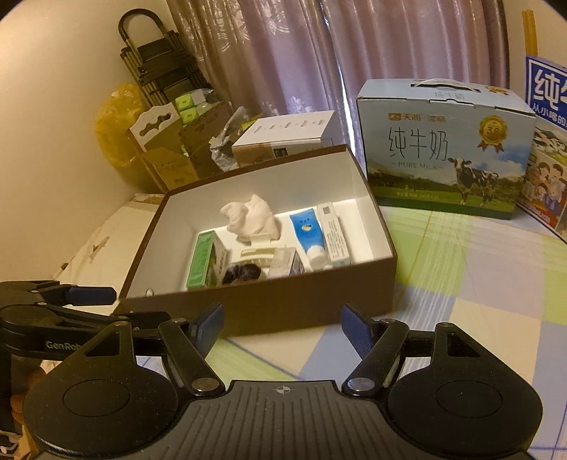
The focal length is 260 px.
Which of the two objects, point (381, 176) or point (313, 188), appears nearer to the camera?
point (381, 176)

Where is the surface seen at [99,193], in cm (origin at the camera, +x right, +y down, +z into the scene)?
(-113.0, -32.0, 131.5)

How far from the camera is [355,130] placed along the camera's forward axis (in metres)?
1.322

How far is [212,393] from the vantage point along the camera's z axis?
55 millimetres

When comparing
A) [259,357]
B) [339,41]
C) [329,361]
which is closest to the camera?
[329,361]

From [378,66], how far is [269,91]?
2.230ft

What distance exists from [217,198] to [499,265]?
49.4 cm

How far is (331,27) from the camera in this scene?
3.026 ft

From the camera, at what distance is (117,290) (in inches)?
36.37

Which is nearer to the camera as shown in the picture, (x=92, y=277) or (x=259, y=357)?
(x=259, y=357)

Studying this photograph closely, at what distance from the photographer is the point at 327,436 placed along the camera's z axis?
0.135ft

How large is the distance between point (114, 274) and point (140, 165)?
664mm

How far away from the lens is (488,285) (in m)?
0.286

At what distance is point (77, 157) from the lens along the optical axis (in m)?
1.123

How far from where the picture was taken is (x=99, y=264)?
43.65 inches

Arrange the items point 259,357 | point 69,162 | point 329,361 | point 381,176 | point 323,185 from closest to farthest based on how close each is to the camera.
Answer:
point 329,361, point 259,357, point 381,176, point 323,185, point 69,162

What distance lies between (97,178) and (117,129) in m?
0.354

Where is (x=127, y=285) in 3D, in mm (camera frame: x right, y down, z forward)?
(-215, 56, 316)

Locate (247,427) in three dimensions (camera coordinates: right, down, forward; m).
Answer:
(-0.007, 0.037, 0.044)

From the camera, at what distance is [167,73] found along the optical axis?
1354 millimetres

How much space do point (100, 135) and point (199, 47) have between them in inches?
34.89

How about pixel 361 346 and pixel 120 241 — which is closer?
pixel 361 346

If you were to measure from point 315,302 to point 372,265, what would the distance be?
3.11 inches
